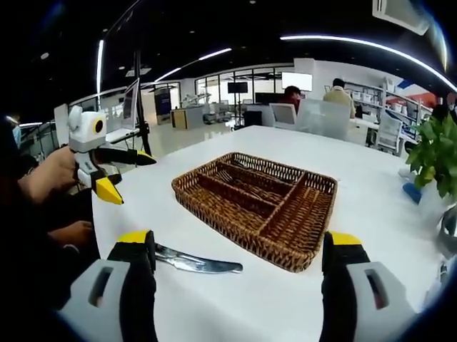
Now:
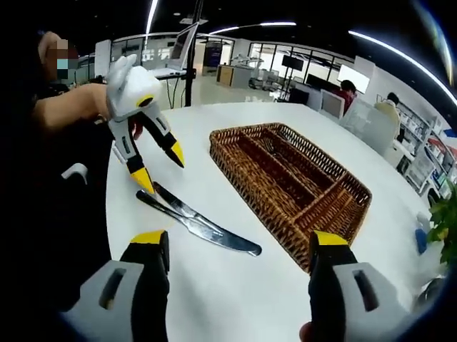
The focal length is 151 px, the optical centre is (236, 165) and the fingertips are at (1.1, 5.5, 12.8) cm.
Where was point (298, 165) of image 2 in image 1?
[257, 184]
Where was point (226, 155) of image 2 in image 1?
[187, 197]
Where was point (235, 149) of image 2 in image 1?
[198, 190]
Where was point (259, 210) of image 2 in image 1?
[229, 234]
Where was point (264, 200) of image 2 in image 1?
[229, 224]
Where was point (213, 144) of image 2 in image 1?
[176, 190]
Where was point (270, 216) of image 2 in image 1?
[239, 235]
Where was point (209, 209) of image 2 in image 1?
[188, 246]
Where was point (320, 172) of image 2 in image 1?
[278, 182]
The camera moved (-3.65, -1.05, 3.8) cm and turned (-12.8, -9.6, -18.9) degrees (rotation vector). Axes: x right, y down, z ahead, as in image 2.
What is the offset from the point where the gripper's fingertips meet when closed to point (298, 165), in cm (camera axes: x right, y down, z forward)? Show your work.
Match in image 1: (257, 184)
Lens distortion: too large to triangulate
Depth ≈ 34.7 cm
Right of the camera ≈ 15.1 cm
Down from the camera ≈ 0.0 cm
From the fingertips = (right, down, depth) − fingertips = (15.1, 0.0, 34.7) − (1.1, 5.5, 12.8) = (14.0, -5.5, 21.9) cm
Would closing now pinch that exact spot? no
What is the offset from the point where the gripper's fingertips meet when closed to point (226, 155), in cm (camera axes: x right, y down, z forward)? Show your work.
Match in image 1: (187, 197)
Lens distortion: too large to triangulate
Depth ≈ 28.4 cm
Right of the camera = (x − centre x) × depth ÷ focal length = (226 − 236) × 28.4 ÷ 151 = -1.9 cm
Down from the camera = (y − centre y) × depth ÷ focal length = (155 − 165) × 28.4 ÷ 151 = -1.9 cm
From the fingertips = (right, down, depth) − fingertips = (-1.9, -1.9, 28.4) − (1.1, 5.5, 12.8) = (-3.0, -7.4, 15.6) cm
Would closing now pinch that exact spot? no
